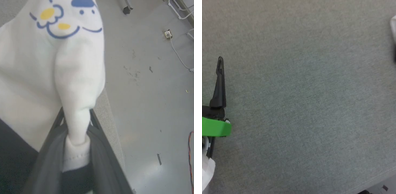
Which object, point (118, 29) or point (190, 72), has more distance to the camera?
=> point (190, 72)
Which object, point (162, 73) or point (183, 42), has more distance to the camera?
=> point (183, 42)
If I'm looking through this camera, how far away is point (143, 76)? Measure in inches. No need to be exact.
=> 46
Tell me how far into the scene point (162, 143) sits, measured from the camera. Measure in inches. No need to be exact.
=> 42
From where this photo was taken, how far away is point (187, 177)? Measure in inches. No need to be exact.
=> 46
